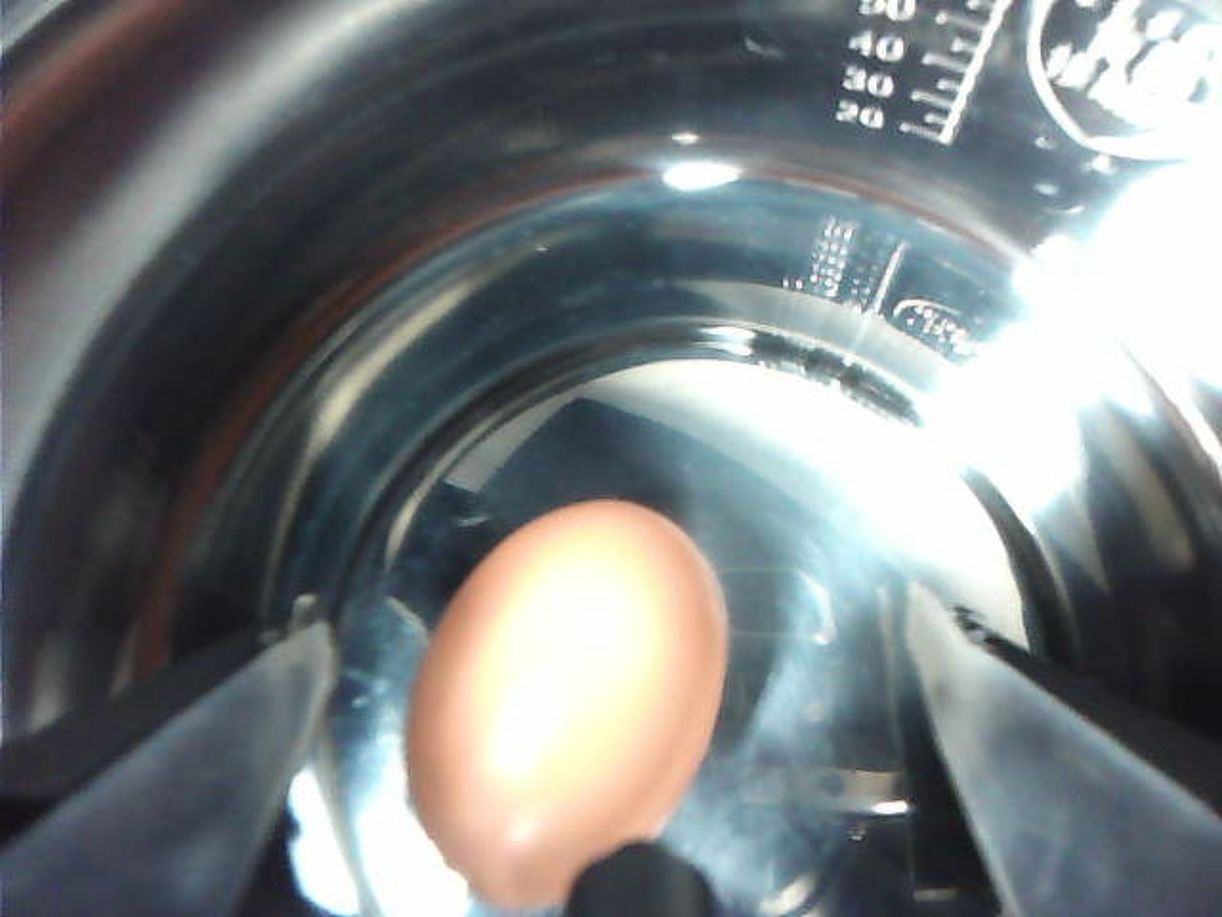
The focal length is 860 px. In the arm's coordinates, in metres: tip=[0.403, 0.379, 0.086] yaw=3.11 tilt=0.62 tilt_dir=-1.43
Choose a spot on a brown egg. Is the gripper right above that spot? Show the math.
Brown egg: pixel (568, 698)
Where the gripper would land: (625, 622)
Gap right in the image ≈ -0.004 m
Gap up in the image ≈ -0.010 m
Image right, in the arm's axes = (cos(yaw), sin(yaw)) = (cos(3.11), sin(3.11)) = (-1.000, 0.032)
Image up, in the arm's axes = (-sin(yaw), cos(yaw)) = (-0.032, -1.000)
Move = gap right × image right + gap up × image up = -0.004 × (-1.000, 0.032) + (-0.010) × (-0.032, -1.000) = (0.004, 0.010) m
Target = tip + move = (0.403, 0.379) + (0.004, 0.010) = (0.407, 0.389) m
Distance to move = √(0.004² + 0.010²) = 0.011 m
Lined up (within 0.02 m)? 0.011 < 0.02, so yes
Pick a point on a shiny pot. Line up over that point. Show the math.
Shiny pot: pixel (573, 249)
Where the gripper would land: (625, 622)
Gap right in the image ≈ -0.008 m
Gap up in the image ≈ 0.061 m
Image right, in the arm's axes = (cos(yaw), sin(yaw)) = (cos(3.11), sin(3.11)) = (-1.000, 0.032)
Image up, in the arm's axes = (-sin(yaw), cos(yaw)) = (-0.032, -1.000)
Move = gap right × image right + gap up × image up = -0.008 × (-1.000, 0.032) + 0.061 × (-0.032, -1.000) = (0.006, -0.061) m
Target = tip + move = (0.403, 0.379) + (0.006, -0.061) = (0.409, 0.318) m
Distance to move = √(0.006² + (-0.061)²) = 0.061 m
Lined up before the move (within 0.02 m)? 0.061 ≥ 0.02, so no
